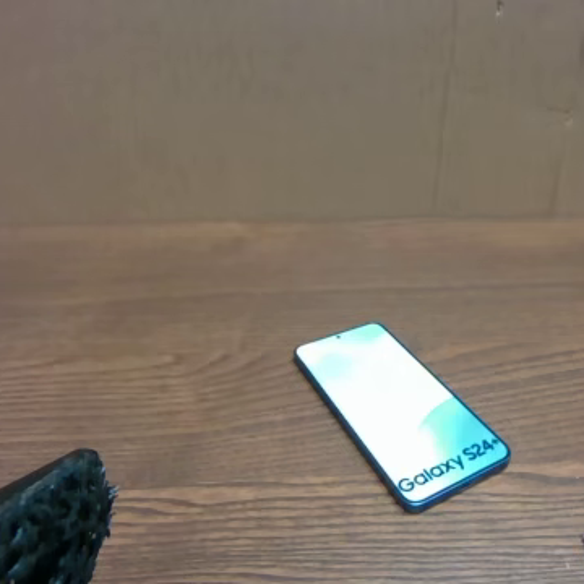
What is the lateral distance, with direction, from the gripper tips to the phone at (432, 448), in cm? That's 3.9 centimeters to the right.
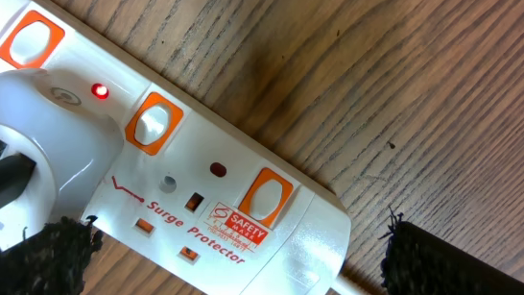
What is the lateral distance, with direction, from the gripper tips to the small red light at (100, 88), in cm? That's 5.4 centimeters to the left.
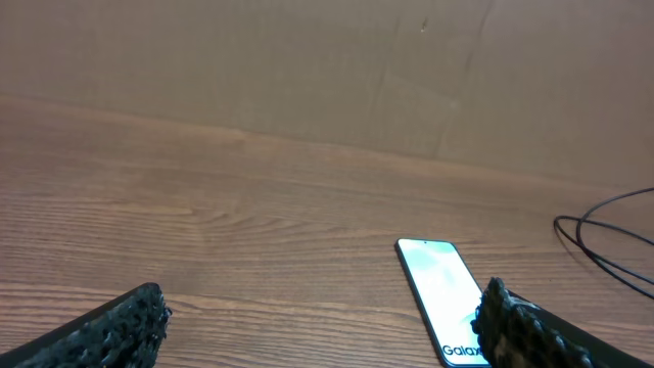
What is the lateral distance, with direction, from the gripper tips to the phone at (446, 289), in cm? That's 12.1 centimeters to the right.
